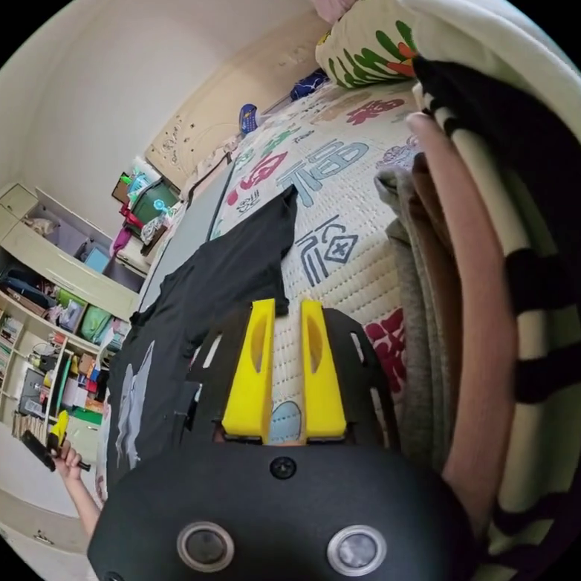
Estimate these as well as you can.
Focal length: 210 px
Input: Can you tell how far the spot at (171,191) is from the camera, in cm? Round it. Number only.
Output: 222
Input: From this vantage point, how far off is the spot at (296,124), in cm? Round it. Number only.
Output: 76
Input: Which has the larger distance to the camera, the spot at (389,344) or the spot at (186,275)?
Output: spot at (186,275)
Input: Guess how far the spot at (328,225) is from the lens. I need it in cm. Round it. Number only.
Output: 26
